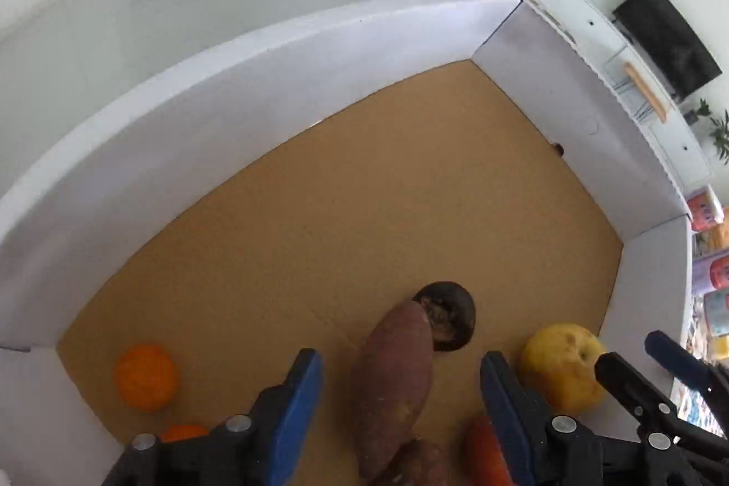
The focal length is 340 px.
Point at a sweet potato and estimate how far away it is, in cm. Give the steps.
Position in the image: (392, 368)
Edges: (352, 390), (429, 391)
Span in pixels = √((429 − 352)² + (391 − 390)²) = 77 px
Real span ≈ 3.4 cm
Depth = focal length × real span ÷ span in pixels = 340 × 3.4 ÷ 77 = 15.0 cm
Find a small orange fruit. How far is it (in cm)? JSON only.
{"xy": [146, 378], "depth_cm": 11.3}
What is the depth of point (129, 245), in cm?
12.8
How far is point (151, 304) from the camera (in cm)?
13.4
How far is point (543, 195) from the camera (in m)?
0.281
